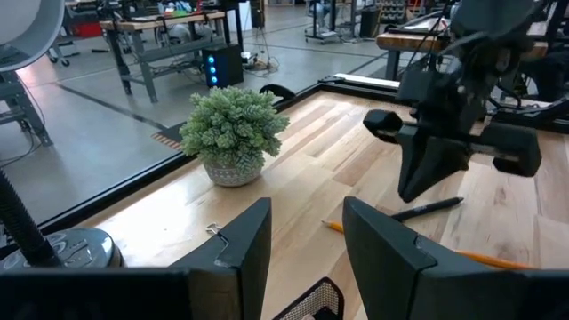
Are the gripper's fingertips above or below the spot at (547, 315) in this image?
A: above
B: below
A
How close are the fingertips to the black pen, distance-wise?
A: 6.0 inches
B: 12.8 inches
B
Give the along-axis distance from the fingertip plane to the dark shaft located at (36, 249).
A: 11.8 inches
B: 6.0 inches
B
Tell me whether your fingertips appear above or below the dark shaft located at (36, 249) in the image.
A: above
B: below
A
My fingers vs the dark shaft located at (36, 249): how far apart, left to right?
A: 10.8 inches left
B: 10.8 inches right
A
